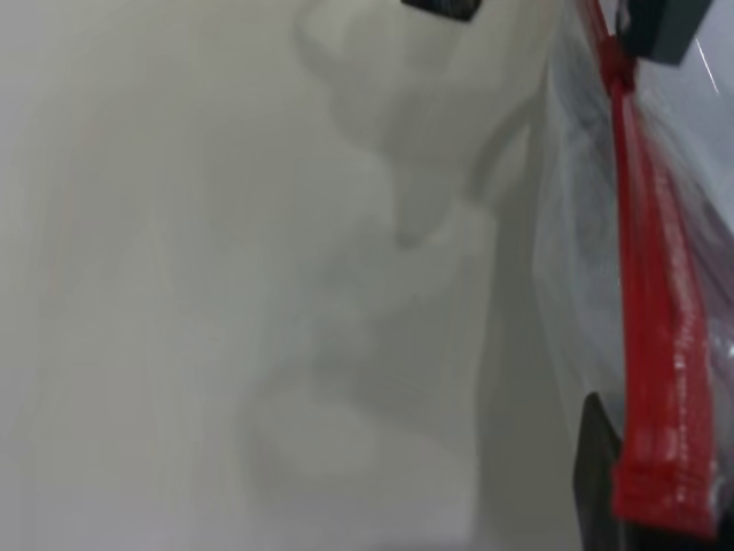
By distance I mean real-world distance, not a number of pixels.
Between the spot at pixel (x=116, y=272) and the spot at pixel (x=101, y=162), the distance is 50 millimetres.
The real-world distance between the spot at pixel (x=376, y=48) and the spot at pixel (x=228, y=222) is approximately 94 millimetres.
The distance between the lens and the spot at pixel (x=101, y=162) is 285 millimetres.
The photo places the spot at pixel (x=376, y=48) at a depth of 288 millimetres.
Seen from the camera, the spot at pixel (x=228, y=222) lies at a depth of 269 millimetres.
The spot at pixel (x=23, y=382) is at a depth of 254 millimetres.
